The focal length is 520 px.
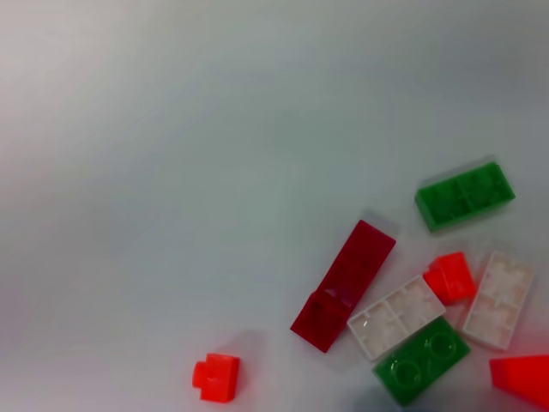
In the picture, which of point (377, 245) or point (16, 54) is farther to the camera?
point (16, 54)

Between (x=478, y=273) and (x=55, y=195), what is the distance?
6.67 inches

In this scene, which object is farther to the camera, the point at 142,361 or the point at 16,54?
the point at 16,54

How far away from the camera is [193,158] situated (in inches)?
8.49

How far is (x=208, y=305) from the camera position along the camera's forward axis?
0.20m

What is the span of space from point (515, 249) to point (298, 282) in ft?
0.27

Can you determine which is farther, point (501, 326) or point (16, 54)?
point (16, 54)

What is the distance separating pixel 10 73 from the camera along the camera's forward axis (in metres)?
0.23

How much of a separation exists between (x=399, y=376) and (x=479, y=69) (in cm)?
12.9

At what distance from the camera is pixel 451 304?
7.40 inches

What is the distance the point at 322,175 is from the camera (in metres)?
0.21

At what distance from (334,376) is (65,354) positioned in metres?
0.10

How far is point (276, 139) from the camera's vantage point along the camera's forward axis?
0.21 meters

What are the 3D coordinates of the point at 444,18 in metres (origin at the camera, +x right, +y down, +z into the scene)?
(0.071, -0.082, 0.226)

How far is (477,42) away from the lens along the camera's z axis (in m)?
0.22

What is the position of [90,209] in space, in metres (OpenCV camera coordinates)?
(-0.077, 0.000, 0.212)

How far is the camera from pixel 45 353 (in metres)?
0.20

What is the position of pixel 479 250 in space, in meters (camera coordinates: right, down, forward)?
(0.075, 0.015, 0.196)

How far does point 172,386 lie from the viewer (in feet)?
0.62

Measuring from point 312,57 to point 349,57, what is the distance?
0.62 inches

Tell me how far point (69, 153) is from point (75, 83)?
3.3 centimetres
